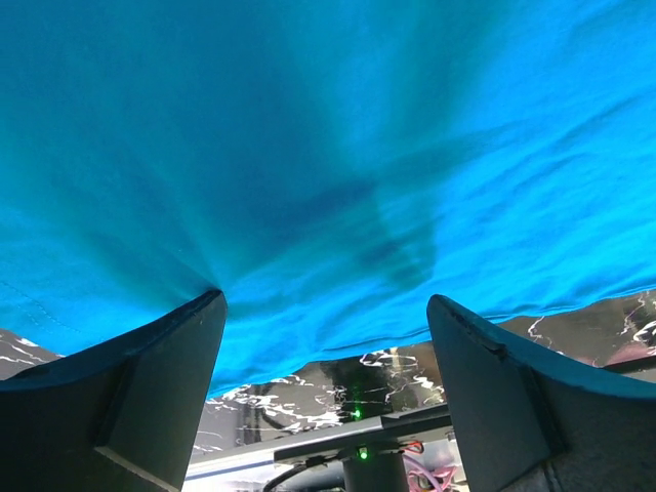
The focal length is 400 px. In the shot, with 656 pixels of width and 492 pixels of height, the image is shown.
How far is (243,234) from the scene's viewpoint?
11.9 cm

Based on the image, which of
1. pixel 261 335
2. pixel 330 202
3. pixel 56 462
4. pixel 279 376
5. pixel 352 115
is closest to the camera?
pixel 56 462

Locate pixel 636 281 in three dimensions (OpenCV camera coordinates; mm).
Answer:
(133, 14, 172)

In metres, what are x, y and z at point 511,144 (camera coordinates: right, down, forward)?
(0.048, -0.028, 0.104)

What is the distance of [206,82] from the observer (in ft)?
0.26

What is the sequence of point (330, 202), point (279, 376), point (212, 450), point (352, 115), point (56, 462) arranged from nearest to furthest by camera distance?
point (56, 462), point (352, 115), point (330, 202), point (279, 376), point (212, 450)

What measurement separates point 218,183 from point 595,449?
0.09 meters

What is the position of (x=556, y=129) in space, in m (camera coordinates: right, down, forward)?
(0.058, -0.031, 0.101)

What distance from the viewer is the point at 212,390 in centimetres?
20.6

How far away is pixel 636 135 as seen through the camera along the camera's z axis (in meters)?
0.11

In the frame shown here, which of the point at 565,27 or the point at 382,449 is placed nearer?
the point at 565,27

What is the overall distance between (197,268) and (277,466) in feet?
1.38

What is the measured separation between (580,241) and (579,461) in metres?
0.11

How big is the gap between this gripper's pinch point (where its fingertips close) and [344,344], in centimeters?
4.9

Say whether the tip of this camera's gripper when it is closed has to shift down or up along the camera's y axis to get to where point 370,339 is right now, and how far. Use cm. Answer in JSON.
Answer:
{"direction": "down", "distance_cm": 2.4}

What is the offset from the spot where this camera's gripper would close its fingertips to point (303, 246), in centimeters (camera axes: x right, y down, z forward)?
(-0.6, -2.0, -2.1)

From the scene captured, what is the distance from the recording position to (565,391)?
0.06m

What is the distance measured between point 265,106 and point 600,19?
2.74 inches

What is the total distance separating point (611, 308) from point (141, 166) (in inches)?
9.01

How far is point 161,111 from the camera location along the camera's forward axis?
0.08m

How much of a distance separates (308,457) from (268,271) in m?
0.35

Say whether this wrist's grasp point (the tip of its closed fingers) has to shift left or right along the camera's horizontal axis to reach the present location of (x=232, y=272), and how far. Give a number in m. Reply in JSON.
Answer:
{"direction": "left", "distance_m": 0.031}

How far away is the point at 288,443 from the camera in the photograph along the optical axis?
39.6 centimetres

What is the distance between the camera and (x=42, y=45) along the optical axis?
0.07 m

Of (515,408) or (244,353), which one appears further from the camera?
(244,353)

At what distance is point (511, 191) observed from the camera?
11.9 centimetres
